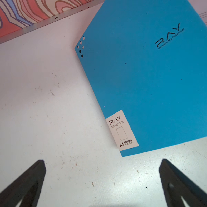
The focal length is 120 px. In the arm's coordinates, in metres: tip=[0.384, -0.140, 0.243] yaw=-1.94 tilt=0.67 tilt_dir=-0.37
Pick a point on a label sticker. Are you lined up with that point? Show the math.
Label sticker: pixel (121, 130)
Going straight down, the gripper lands at: (99, 140)
Error right in the picture ≈ 0.054 m
Error up in the picture ≈ 0.024 m
Picture right, in the arm's axes = (cos(yaw), sin(yaw)) = (cos(-1.94), sin(-1.94)) = (-0.361, -0.933)
Picture up, in the arm's axes = (-sin(yaw), cos(yaw)) = (0.933, -0.361)
Move = error right × picture right + error up × picture up = 0.054 × (-0.361, -0.933) + 0.024 × (0.933, -0.361) = (0.003, -0.059) m
New position = tip + move = (0.384, -0.140) + (0.003, -0.059) = (0.387, -0.199) m
Distance to move = √(0.003² + (-0.059)²) = 0.059 m
Lined up (within 0.02 m)? 0.059 ≥ 0.02, so no
